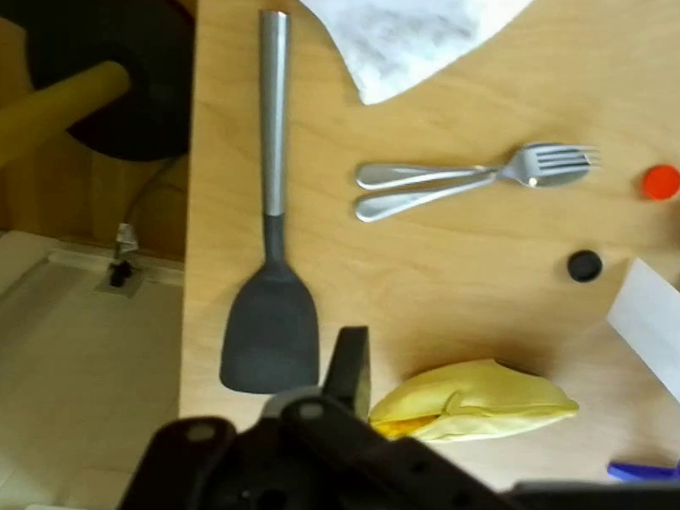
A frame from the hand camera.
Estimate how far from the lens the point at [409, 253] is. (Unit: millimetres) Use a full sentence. Seen from the camera, the point at [409, 253] lies at a depth of 561 millimetres.
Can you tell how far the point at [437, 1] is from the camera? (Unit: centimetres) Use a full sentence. In camera coordinates, the point at [437, 1] has a depth of 41.0 centimetres.
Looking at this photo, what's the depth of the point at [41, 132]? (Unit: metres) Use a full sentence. Relative to the camera, the point at [41, 132] sits at a depth of 0.971 metres.
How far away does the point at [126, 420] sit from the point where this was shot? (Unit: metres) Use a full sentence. The range from the camera to the point at [126, 420] is 1.067 metres.
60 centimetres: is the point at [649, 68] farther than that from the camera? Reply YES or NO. NO
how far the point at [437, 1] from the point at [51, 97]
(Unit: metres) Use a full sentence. The distance from the point at [437, 1] to the point at [51, 97] is 0.782 metres.
